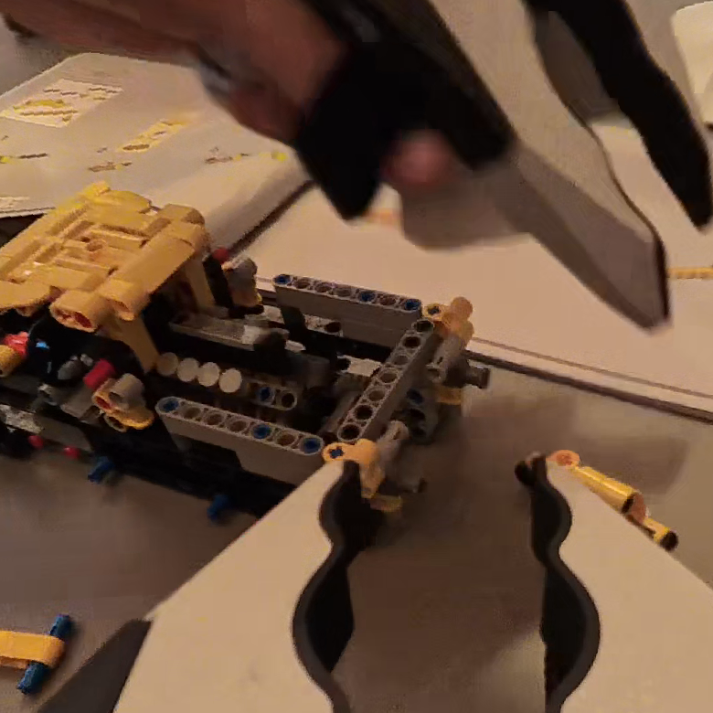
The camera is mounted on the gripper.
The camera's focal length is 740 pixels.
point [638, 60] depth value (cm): 20.7
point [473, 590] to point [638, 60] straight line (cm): 14.7
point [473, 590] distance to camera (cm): 20.2
